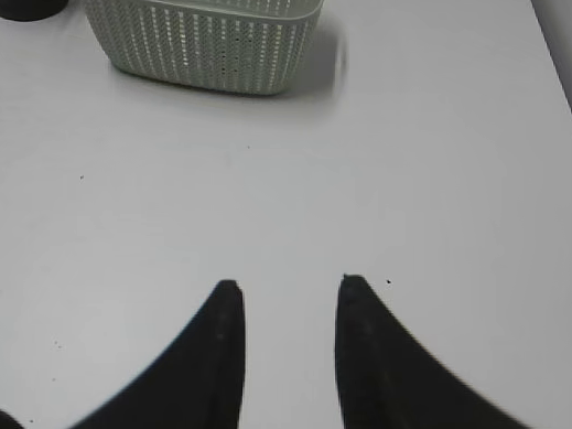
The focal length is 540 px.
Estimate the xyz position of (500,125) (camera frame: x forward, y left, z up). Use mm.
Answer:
(501, -200, 83)

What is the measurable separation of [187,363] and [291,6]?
1.702 feet

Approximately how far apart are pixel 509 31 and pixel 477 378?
0.41 m

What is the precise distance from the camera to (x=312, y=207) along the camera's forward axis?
423mm

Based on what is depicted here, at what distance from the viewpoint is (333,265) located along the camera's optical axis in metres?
0.39

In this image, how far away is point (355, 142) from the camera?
471mm

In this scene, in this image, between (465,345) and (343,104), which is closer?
(465,345)

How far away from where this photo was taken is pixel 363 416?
0.301 feet

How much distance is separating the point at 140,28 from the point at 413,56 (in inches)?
10.84

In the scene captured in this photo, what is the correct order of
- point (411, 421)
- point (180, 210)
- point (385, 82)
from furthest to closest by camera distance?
point (385, 82) > point (180, 210) > point (411, 421)

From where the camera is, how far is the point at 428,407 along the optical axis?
0.236ft

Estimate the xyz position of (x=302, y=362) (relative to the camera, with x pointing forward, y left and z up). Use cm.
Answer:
(34.9, -1.1, -9.5)

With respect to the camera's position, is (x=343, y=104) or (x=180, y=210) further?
(x=343, y=104)

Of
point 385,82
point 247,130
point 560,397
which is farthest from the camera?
point 385,82

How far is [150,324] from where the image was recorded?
356 millimetres

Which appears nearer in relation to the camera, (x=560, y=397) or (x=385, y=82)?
(x=560, y=397)

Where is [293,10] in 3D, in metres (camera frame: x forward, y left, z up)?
(0.545, -0.008, 0.206)

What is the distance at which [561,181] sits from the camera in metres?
0.46

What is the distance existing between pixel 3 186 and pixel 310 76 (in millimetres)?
281

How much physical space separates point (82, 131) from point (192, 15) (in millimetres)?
133

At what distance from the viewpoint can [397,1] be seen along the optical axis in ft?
2.01

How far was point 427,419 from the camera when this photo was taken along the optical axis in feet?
0.23

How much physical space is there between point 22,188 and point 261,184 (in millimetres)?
179
